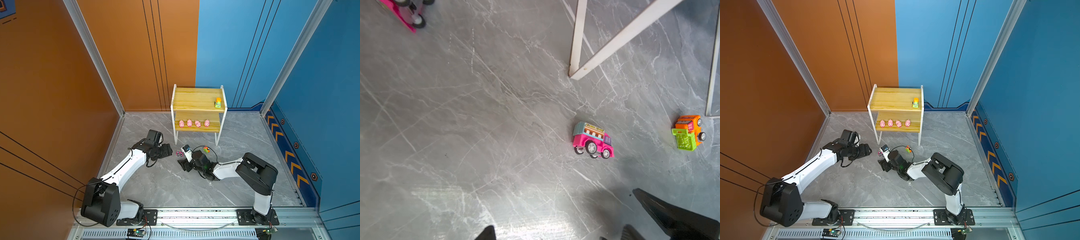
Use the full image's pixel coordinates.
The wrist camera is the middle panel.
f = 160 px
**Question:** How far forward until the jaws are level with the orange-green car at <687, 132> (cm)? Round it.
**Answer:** Looks like 17 cm.

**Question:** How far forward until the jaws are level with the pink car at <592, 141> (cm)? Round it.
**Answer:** Looks like 11 cm.

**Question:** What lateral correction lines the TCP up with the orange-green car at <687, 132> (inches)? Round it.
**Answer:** Around 8 in right.

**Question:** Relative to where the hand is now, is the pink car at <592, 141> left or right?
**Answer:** Right, as far as I can tell.

